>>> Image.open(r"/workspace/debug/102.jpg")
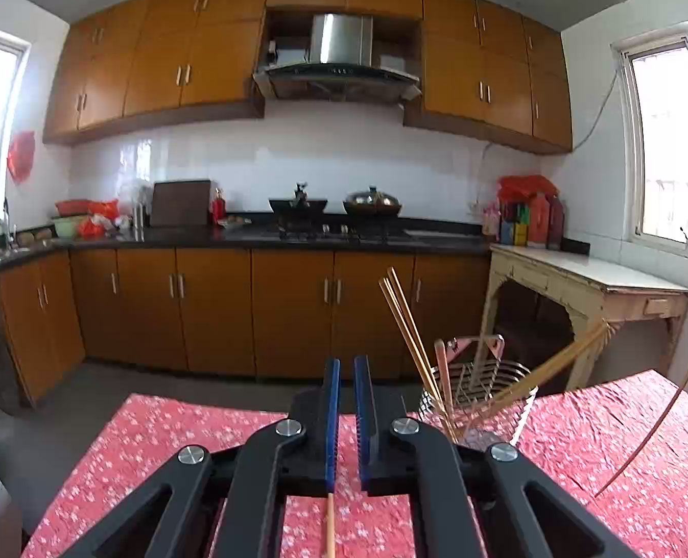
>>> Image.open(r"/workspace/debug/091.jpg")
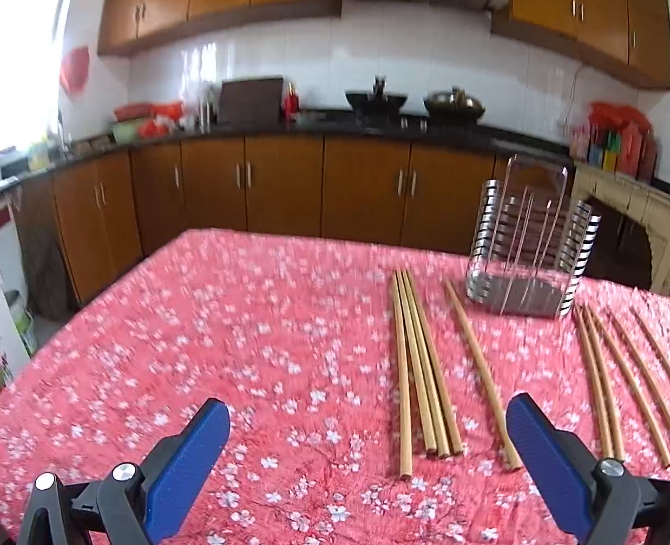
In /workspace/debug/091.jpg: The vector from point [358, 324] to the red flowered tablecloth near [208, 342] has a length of 0.14 m.
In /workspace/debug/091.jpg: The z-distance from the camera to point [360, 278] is 0.39 m.
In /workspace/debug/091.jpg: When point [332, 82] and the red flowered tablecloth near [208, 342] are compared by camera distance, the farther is point [332, 82].
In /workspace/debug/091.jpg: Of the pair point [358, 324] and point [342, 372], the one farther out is point [358, 324].
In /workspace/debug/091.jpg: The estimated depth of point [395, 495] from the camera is 0.15 m.
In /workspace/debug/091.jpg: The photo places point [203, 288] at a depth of 0.36 m.
